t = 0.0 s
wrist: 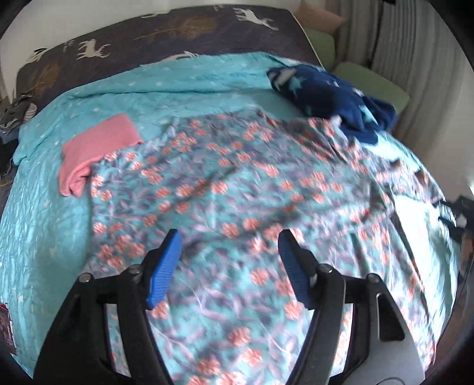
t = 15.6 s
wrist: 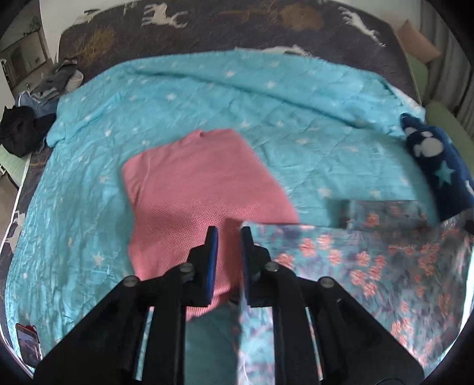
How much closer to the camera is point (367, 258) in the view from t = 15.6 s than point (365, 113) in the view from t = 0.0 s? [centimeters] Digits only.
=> 10.9
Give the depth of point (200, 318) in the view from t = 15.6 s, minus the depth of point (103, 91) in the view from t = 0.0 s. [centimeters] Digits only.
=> -40.0
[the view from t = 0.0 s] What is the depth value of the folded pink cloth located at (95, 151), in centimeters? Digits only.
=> 24.7
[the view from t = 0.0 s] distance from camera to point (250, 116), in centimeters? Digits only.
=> 33.3
